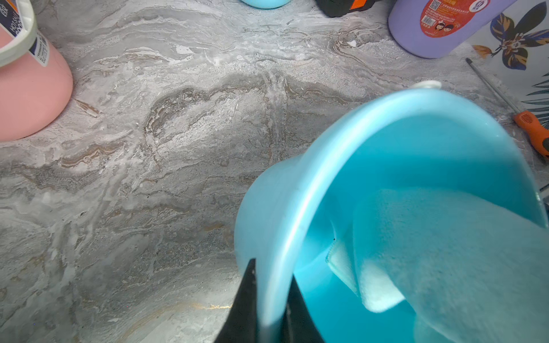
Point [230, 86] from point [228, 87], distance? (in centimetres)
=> About 0.3 cm.
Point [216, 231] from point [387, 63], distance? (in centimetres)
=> About 41.3 cm.
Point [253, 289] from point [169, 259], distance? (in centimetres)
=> About 21.9 cm.
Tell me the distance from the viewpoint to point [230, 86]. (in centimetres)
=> About 31.3 cm.
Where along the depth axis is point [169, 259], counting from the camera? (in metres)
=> About 0.240 m.
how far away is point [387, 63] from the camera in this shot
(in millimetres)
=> About 372 mm.
